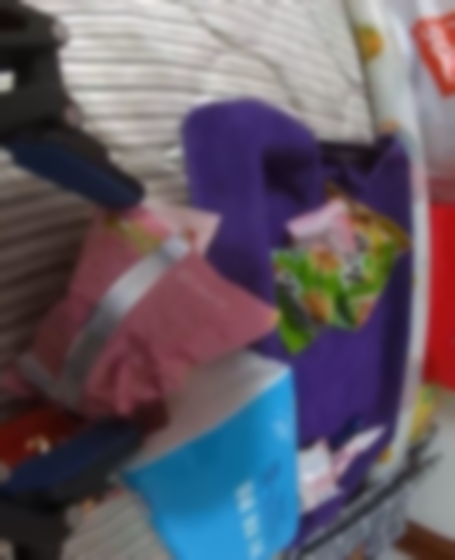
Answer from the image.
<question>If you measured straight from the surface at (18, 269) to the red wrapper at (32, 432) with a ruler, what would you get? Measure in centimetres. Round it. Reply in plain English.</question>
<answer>That's roughly 7 cm.</answer>
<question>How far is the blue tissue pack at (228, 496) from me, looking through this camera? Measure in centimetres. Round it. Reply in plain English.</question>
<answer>It's roughly 12 cm from the lens.</answer>
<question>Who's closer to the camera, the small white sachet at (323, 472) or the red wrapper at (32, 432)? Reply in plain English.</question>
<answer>the red wrapper</answer>
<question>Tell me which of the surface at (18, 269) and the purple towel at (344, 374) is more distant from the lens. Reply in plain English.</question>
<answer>It's the purple towel at (344, 374).</answer>
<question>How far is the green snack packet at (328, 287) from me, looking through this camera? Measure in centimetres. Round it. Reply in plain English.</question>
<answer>Somewhere near 16 cm.</answer>
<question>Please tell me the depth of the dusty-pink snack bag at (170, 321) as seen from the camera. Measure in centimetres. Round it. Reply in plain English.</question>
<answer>Maybe 10 cm.</answer>
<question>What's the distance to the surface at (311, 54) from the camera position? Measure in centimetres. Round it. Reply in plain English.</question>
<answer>It's 21 cm away.</answer>
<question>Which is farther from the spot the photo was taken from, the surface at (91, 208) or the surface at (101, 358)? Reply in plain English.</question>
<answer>The surface at (91, 208).</answer>
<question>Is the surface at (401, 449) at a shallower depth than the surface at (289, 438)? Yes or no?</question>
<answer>No.</answer>
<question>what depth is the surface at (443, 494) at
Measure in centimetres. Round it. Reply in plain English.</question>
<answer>About 44 cm from the camera.</answer>
